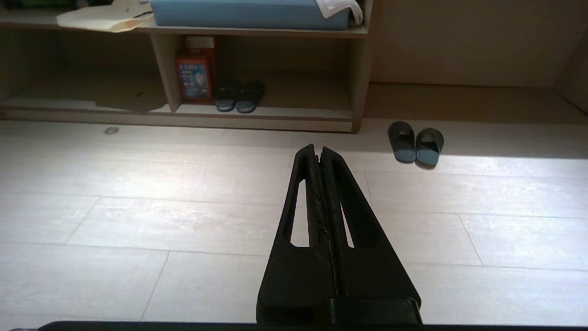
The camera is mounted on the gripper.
The actual distance between the spot at pixel 294,94 and the spot at pixel 223,108 is close to 0.35 m.
Between the spot at pixel 153,116 and the spot at pixel 157,273, the one that comes first in depth is the spot at pixel 157,273.
Between the spot at pixel 287,82 and the spot at pixel 206,45, the distance is 0.42 m.
The distance between the lens and the spot at pixel 223,108 is 1.30 m.
From the viewpoint of this photo, the spot at pixel 206,45 is 1.35 m away.
In the depth comparison of the spot at pixel 23,214 and the spot at pixel 287,82, the closer one is the spot at pixel 23,214.
Measured from the camera, the spot at pixel 294,94 is 1.43 m away.
